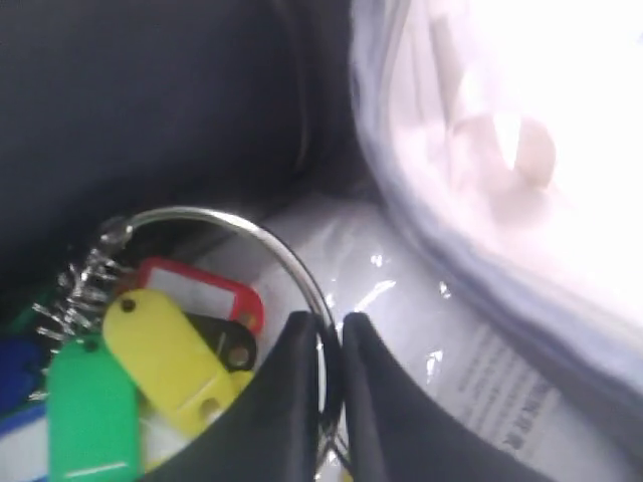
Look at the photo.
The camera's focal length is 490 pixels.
point (356, 441) depth value: 0.07 m.
point (330, 159) camera depth: 0.21 m.
depth gap point (527, 414) vs point (373, 360): 0.06 m.
